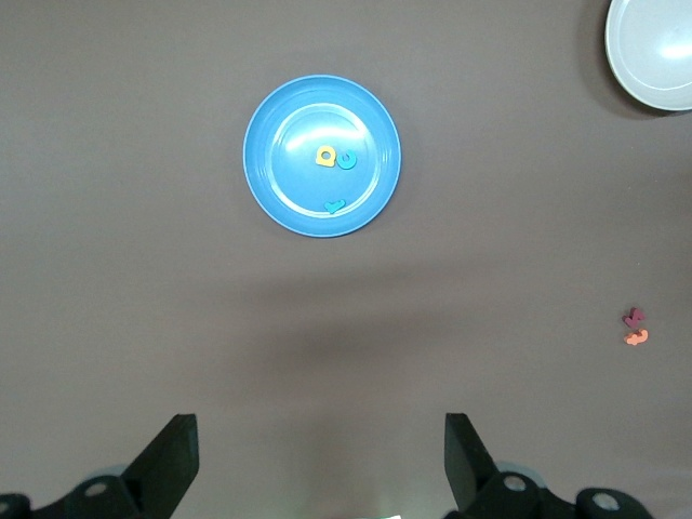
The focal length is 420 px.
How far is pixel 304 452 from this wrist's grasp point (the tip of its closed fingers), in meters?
0.518

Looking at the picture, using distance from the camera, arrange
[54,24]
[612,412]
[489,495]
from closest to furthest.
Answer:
1. [489,495]
2. [54,24]
3. [612,412]

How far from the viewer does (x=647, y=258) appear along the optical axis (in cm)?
57.7

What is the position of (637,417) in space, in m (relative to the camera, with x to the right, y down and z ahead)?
(0.433, 0.231, 0.624)

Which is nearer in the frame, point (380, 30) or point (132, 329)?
point (380, 30)

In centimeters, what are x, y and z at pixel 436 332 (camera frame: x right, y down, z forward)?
(12.3, 9.7, 59.4)

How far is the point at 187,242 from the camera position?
0.565 metres

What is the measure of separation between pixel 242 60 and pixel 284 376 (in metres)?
0.428

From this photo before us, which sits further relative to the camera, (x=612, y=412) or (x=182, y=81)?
(x=612, y=412)

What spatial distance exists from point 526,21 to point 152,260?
0.573 meters

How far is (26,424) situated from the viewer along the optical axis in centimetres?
61.5

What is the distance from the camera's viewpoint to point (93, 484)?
10.3cm

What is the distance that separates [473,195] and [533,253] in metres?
0.119

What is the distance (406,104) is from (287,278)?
277 millimetres

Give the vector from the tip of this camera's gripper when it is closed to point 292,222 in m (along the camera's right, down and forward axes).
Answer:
(-0.064, -0.117, 0.381)

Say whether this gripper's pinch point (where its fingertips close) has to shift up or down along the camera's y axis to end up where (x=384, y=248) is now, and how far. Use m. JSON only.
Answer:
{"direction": "up", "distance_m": 0.084}

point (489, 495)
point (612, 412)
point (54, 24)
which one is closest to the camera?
point (489, 495)

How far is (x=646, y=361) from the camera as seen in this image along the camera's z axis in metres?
0.607

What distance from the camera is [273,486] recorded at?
0.640 metres

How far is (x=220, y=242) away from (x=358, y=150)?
22.1 cm

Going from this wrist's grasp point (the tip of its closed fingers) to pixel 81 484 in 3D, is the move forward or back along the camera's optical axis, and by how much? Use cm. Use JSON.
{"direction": "back", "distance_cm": 6.0}

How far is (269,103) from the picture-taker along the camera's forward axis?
51.5cm

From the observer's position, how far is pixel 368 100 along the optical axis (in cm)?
51.2

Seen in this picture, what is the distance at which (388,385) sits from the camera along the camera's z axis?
0.609m

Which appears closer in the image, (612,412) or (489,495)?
(489,495)

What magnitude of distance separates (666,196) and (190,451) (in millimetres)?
657

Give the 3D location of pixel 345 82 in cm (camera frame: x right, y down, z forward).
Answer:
(-0.5, -22.0, 50.5)
